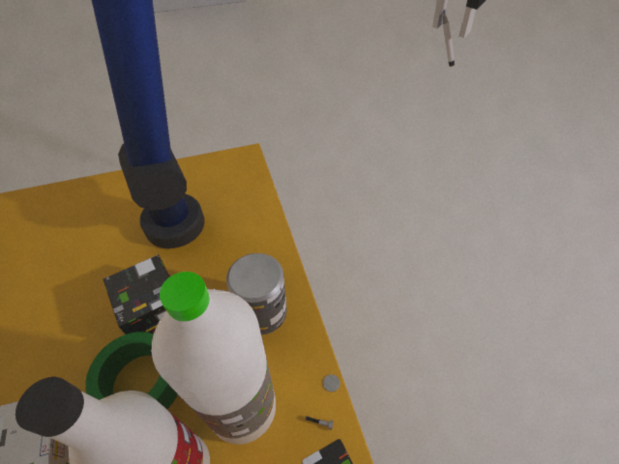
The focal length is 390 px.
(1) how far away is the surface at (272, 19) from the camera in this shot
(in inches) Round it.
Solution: roughly 100 in
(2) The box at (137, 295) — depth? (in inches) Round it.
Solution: roughly 21 in
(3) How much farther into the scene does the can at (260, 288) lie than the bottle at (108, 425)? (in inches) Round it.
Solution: roughly 9 in
